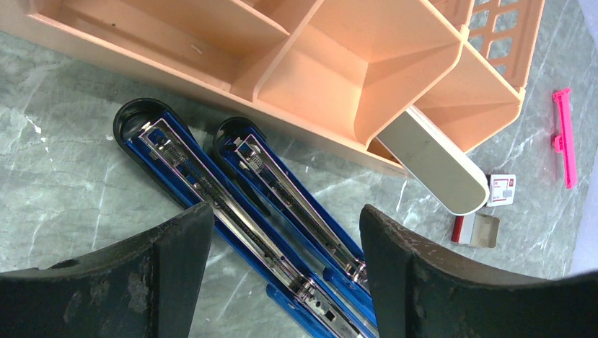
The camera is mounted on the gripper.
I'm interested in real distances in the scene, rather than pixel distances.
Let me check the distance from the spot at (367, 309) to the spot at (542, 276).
Roughly 48.1cm.
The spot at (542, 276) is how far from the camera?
The depth is 53.0cm.
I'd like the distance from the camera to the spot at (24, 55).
The spot at (24, 55) sits about 12.9cm away.
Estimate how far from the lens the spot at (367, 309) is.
That's 23.2cm.
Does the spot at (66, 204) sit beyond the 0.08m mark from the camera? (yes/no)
Yes
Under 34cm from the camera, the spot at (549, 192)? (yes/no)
No
